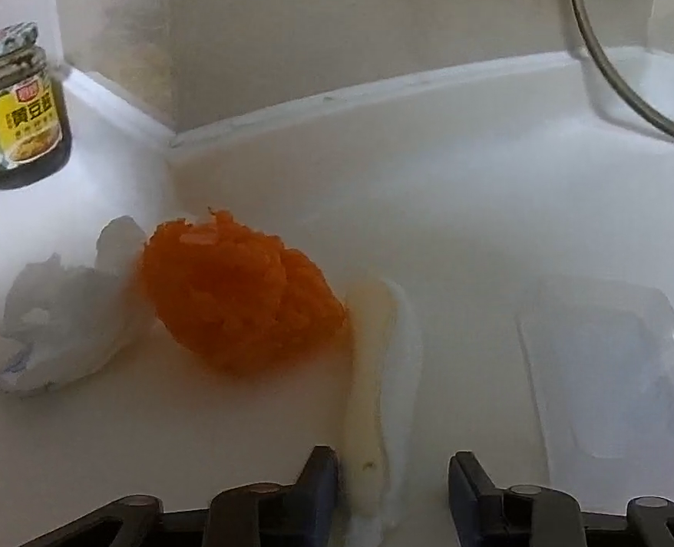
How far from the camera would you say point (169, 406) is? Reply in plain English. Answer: Around 192 mm.
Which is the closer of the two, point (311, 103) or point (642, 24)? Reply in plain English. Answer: Point (311, 103) is the nearer one.
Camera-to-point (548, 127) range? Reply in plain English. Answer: About 393 mm.
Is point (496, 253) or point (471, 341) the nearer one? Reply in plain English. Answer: Looks like point (471, 341).
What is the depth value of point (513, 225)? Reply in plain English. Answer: 288 mm or so.
